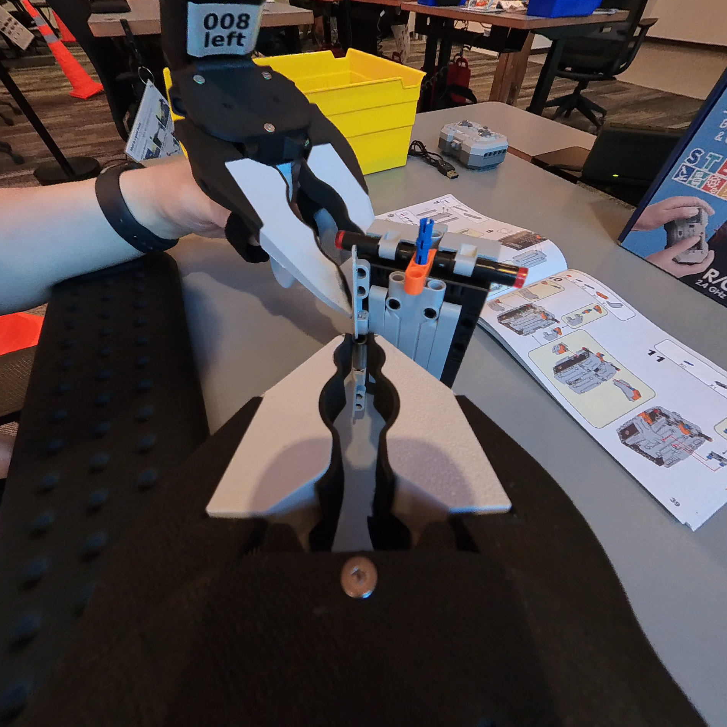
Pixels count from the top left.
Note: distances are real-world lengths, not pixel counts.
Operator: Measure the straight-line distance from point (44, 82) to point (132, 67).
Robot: Approximately 471.8 centimetres.
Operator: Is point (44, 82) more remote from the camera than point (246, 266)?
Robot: Yes.
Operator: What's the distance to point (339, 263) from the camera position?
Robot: The depth is 21.5 centimetres.
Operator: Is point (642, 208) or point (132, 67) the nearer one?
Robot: Point (642, 208) is nearer the lens.
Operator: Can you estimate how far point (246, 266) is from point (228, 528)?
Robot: roughly 29.5 centimetres
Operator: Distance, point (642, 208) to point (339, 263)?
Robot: About 30.0 centimetres apart.
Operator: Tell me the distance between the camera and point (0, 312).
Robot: Roughly 26.3 centimetres from the viewpoint.
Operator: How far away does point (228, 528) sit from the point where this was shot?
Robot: Around 6.1 centimetres.
